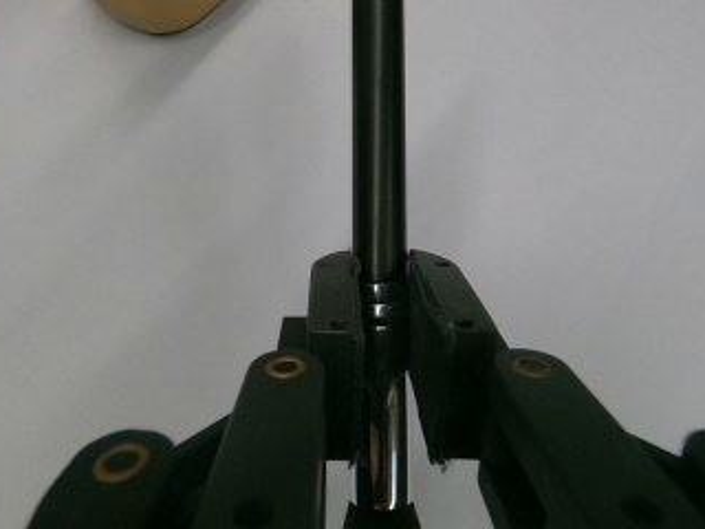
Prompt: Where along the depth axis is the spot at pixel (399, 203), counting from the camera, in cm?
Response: 9.0 cm

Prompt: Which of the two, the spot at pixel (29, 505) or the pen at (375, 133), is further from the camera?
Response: The spot at pixel (29, 505)

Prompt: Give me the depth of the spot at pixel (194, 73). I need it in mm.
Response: 200 mm

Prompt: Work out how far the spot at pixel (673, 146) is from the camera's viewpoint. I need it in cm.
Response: 19.1 cm

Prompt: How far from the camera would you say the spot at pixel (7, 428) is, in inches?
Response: 6.1 in

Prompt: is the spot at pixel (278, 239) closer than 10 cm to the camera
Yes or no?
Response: No

